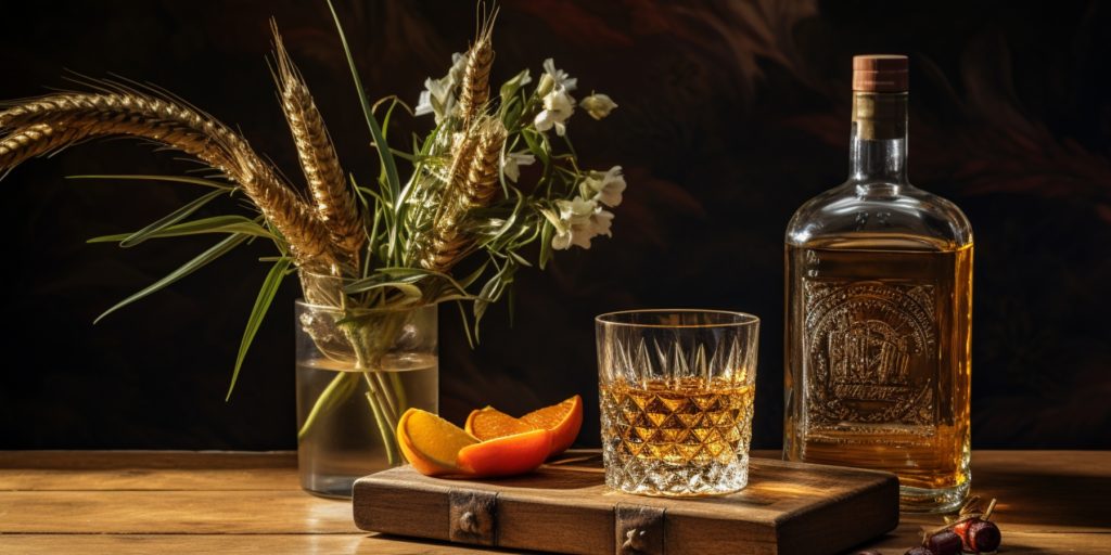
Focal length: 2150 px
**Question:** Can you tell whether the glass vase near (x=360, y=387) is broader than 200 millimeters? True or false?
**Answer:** false

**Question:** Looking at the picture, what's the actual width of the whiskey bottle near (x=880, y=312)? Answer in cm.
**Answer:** 10.2

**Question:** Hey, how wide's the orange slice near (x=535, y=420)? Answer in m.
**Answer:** 0.026

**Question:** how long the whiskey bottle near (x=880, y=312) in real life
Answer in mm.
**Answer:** 253

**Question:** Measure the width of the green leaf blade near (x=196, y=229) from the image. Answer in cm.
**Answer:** 0.8

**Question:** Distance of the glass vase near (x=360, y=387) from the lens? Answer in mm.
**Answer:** 1229

